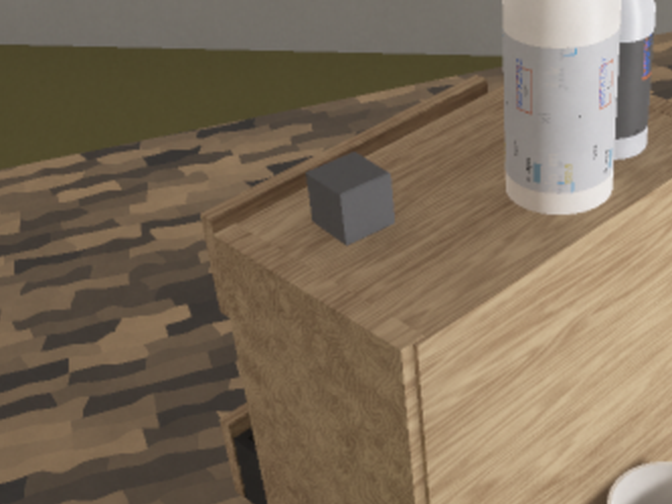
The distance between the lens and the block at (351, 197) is 68 centimeters.
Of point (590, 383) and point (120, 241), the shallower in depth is point (590, 383).
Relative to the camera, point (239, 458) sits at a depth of 93 centimeters.
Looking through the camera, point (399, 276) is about 66 centimeters away.
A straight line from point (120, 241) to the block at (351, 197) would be 71 centimeters long.
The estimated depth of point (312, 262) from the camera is 68 centimeters.
